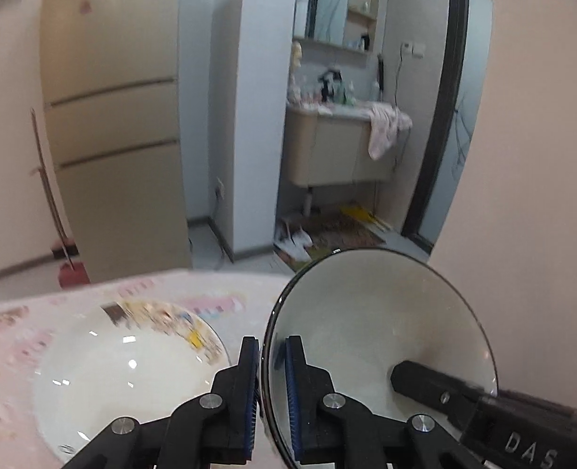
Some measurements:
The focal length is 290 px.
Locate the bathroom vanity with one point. x=337, y=150
